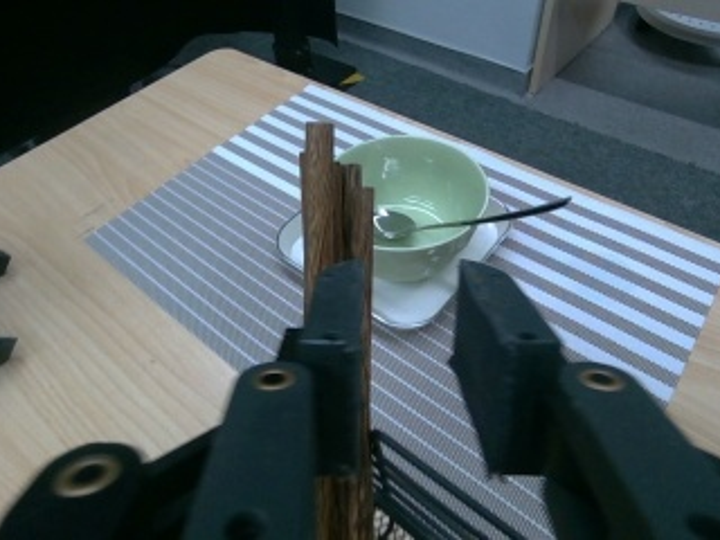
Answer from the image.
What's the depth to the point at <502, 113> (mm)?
1492 mm
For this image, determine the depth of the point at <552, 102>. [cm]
150.9 cm
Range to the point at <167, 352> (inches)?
14.0 in
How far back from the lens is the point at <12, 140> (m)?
1.376 m
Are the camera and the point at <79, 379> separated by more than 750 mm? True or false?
false
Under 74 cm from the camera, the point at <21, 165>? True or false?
true
